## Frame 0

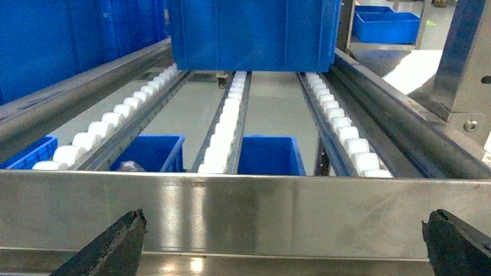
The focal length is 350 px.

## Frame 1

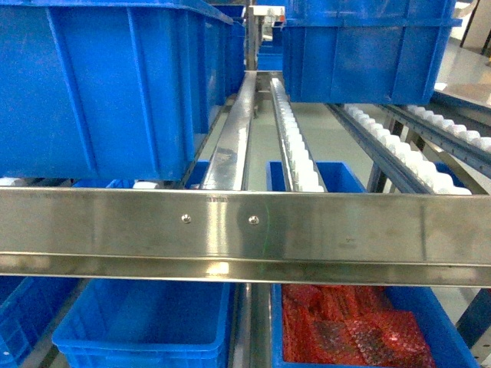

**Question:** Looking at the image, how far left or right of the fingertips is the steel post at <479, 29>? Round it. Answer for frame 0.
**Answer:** 19 centimetres to the right

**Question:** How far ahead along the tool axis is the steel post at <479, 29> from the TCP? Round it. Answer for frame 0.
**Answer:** 24 centimetres

